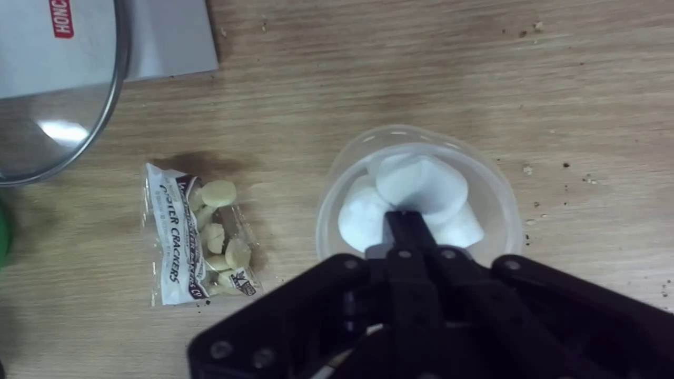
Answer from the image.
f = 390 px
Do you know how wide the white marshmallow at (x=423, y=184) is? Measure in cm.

roughly 2.3cm

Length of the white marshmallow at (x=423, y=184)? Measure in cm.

roughly 4.0cm

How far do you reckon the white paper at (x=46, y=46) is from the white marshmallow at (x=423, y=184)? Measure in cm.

roughly 17.6cm

